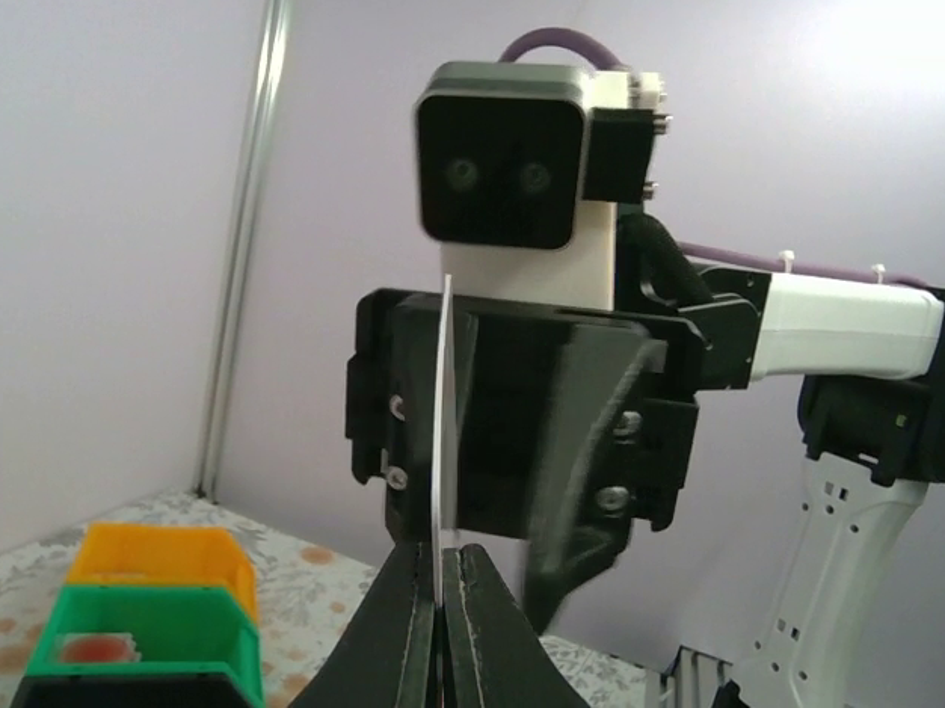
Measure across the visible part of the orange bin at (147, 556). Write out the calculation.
Real span ≈ 18.0 cm
Edge pixels: (83, 542), (254, 579)
Span in the image = √((254 - 83)² + (579 - 542)²) = 175 px
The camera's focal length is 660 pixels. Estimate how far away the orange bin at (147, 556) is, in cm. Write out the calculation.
Depth = focal length · real span / span in the image = 660 · 18.0 / 175 = 67.9 cm
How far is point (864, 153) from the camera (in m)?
0.696
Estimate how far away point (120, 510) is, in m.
0.884
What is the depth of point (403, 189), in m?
0.893
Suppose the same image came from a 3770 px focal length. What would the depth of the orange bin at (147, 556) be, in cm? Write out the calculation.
Depth = focal length · real span / span in the image = 3770 · 18.0 / 175 = 387.8 cm
